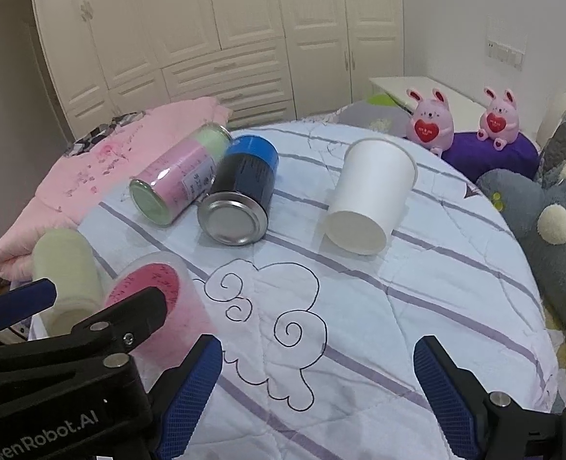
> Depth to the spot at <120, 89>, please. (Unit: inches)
64.1 in
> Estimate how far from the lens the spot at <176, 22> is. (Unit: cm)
143.0 cm
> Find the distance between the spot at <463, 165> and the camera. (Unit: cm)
61.5 cm
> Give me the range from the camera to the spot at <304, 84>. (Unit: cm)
181.9 cm
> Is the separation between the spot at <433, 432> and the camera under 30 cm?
yes
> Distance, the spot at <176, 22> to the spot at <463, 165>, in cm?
177.3 cm
